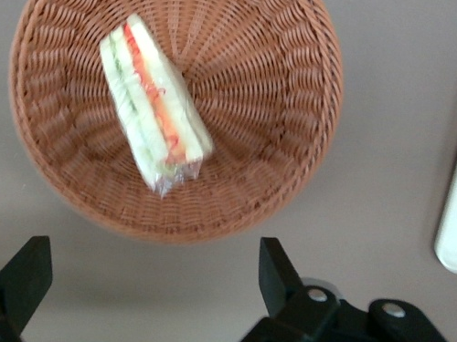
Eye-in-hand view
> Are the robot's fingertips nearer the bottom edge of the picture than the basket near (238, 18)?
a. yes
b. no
a. yes
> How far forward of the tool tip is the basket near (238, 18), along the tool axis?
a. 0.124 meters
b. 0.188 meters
b. 0.188 meters
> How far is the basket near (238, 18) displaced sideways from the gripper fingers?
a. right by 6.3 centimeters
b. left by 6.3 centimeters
a. right by 6.3 centimeters
